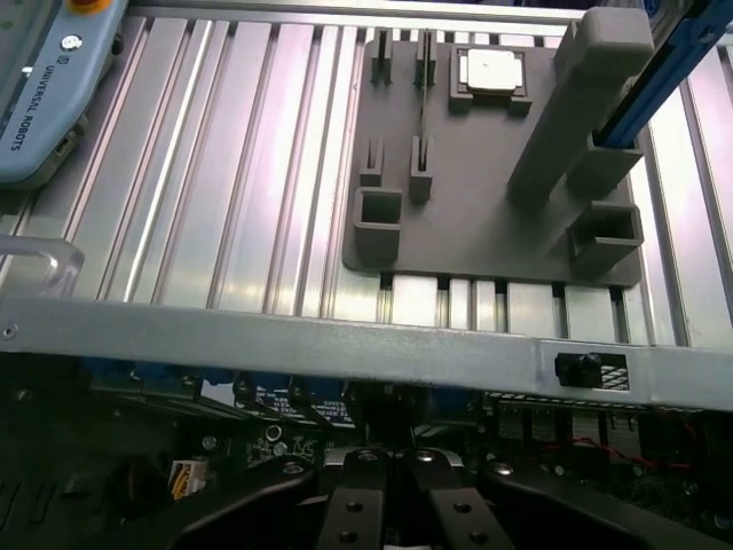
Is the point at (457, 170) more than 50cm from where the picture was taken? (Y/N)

N

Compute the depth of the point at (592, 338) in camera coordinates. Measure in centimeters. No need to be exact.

30cm

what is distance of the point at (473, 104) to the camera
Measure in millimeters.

369mm

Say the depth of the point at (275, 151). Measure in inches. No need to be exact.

14in

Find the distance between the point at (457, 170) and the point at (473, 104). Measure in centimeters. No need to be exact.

7cm

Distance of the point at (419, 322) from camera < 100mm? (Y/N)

N

